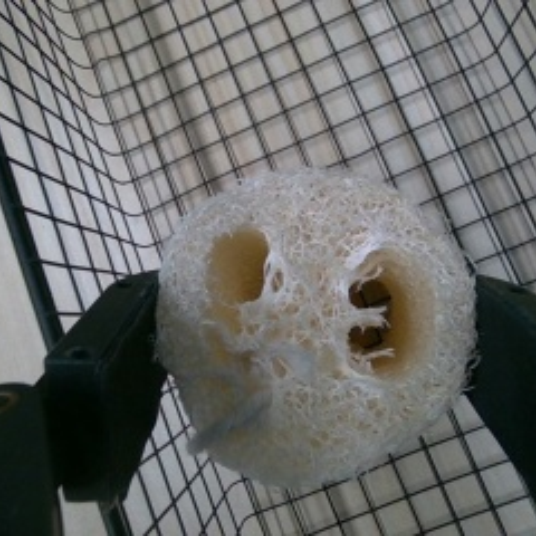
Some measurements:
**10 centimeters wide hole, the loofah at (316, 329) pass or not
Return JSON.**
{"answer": true}

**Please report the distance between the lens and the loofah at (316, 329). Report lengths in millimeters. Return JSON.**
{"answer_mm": 80}

